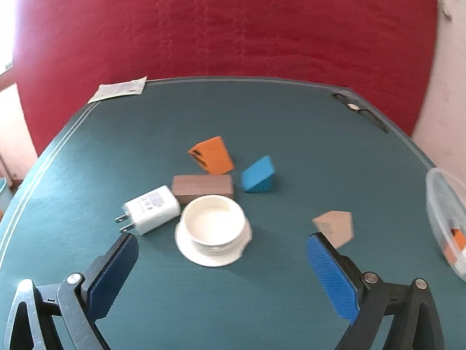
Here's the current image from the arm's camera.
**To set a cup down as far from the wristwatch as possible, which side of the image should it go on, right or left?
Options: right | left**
left

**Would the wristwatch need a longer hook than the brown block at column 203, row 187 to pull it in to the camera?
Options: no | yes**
yes

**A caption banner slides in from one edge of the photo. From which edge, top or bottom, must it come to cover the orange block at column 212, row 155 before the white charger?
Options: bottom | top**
top

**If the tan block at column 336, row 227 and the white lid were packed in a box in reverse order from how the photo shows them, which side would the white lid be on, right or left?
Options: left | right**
right

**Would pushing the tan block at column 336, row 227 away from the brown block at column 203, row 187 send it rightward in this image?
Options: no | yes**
yes

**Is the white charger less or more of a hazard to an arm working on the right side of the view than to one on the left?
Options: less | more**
less

